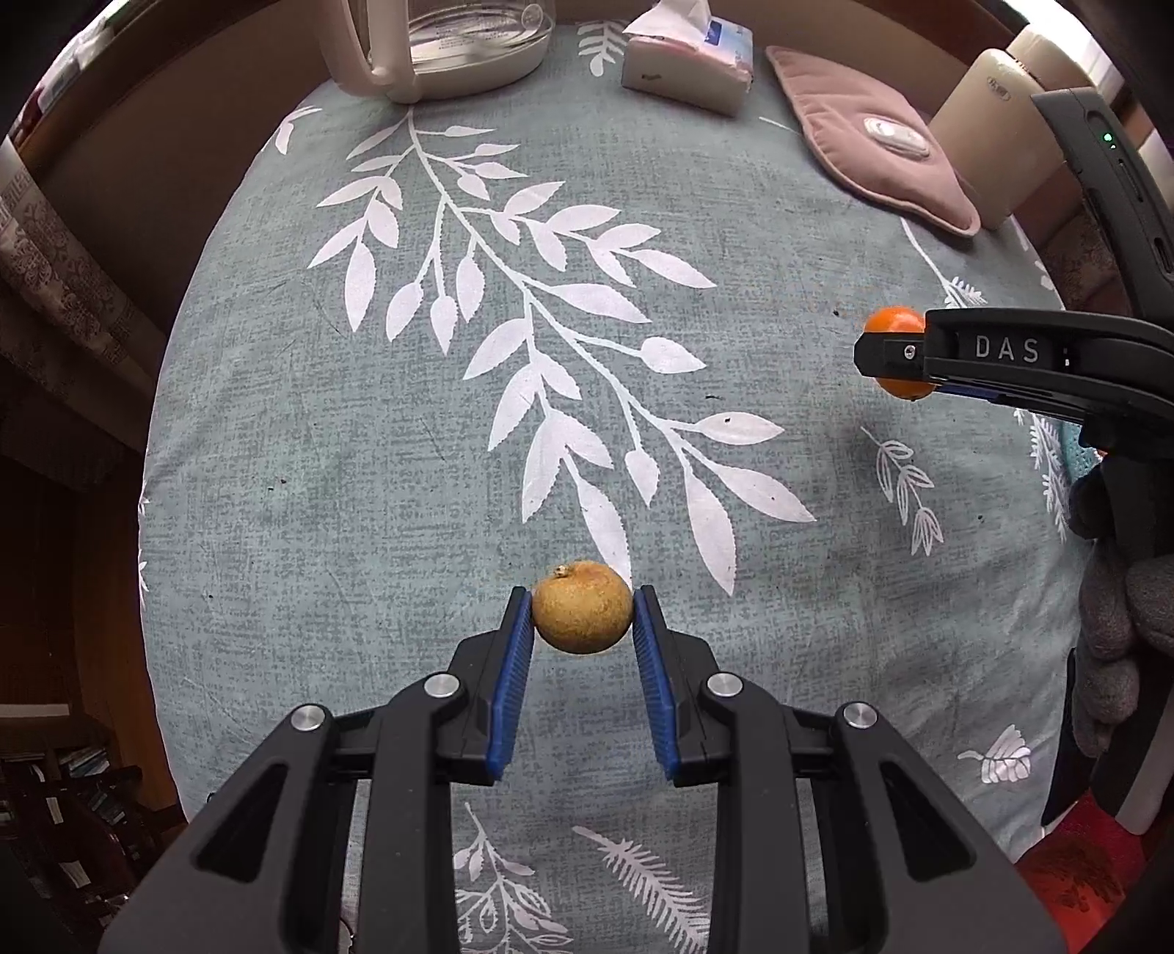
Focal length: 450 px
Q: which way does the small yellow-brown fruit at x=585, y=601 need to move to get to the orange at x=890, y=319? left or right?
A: Right.
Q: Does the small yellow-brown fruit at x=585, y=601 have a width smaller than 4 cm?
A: Yes.
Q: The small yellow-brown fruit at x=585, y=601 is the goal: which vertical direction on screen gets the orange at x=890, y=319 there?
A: Down.
